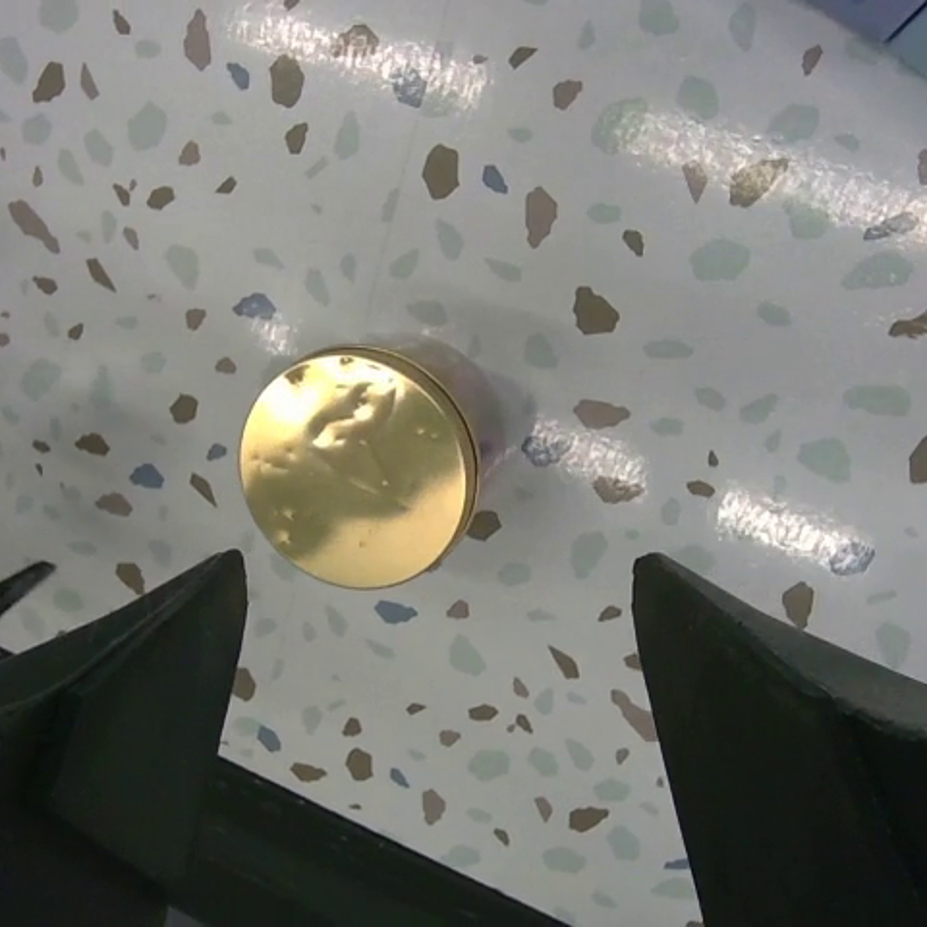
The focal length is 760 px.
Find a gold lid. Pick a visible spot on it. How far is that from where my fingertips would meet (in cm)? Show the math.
Where the fingertips would meet: pixel (436, 566), depth ≈ 14.9 cm
Gold lid: pixel (358, 449), depth ≈ 25.0 cm
Ahead = object depth − fingertip depth = 25.0 − 14.9 = 10.1 cm
Right of the fingertips ≈ -2.7 cm
Down from the fingertips ≈ -2.6 cm
Total distance = √(ahead² + right² + down²) = √(10.1² + (-2.7)² + (-2.6)²) = 10.8 cm
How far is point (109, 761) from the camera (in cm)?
8.8
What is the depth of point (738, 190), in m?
0.257
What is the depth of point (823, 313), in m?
0.261
